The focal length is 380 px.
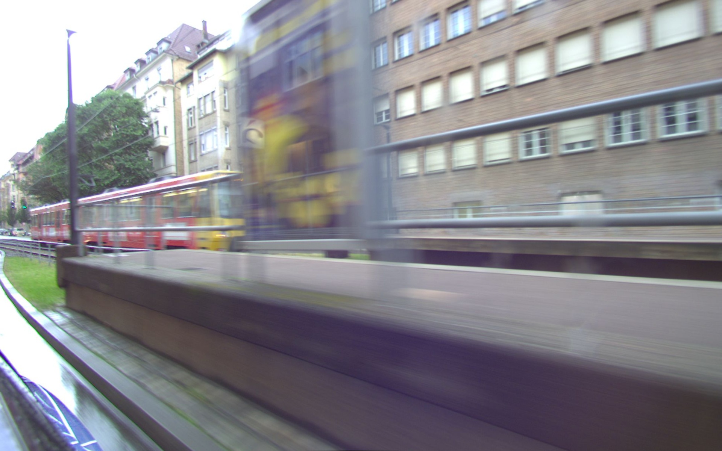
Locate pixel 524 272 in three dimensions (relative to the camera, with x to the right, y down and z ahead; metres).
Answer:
(1.50, 0.42, 3.34)

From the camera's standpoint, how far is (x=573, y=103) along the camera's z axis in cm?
152

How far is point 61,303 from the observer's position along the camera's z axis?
291 inches

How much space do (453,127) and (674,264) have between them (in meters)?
8.64

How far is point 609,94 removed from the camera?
1410mm

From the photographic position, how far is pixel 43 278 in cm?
1139

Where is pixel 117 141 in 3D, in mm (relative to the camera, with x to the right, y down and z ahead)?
(-23843, -8111, 37688)

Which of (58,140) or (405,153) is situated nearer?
(405,153)

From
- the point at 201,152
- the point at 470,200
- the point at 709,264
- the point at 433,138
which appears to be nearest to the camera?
the point at 470,200

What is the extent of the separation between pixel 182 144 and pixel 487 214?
154 feet

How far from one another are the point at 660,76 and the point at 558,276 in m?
2.20

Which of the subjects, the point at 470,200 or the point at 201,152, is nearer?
the point at 470,200

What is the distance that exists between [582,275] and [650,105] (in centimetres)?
210

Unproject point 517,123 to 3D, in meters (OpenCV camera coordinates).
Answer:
(0.70, -0.42, 1.62)

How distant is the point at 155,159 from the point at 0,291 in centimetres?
3986

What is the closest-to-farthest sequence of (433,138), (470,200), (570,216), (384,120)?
(570,216), (470,200), (433,138), (384,120)

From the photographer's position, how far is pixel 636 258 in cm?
763

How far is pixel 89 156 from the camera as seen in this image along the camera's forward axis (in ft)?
126

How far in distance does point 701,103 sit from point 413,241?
1228mm

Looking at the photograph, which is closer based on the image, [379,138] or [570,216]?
[570,216]

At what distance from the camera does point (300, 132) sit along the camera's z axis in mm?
2514

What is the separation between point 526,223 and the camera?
5.19 ft

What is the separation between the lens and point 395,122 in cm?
225
